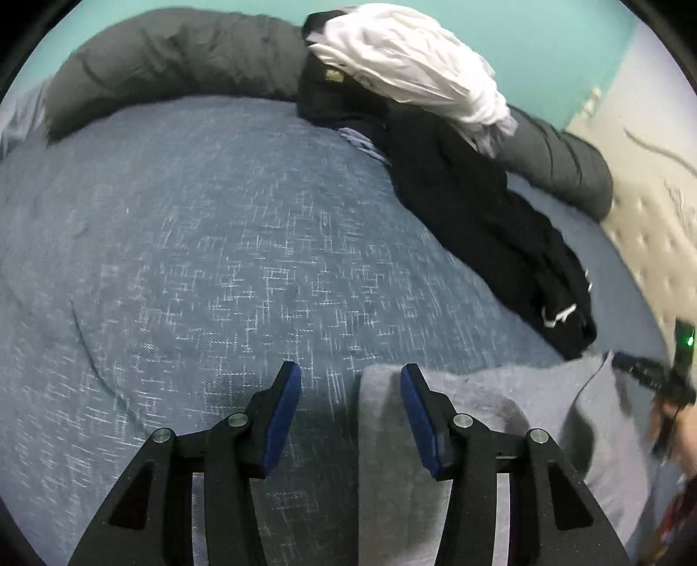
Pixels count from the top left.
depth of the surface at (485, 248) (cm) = 26.0
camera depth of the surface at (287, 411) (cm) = 9.0
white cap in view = no
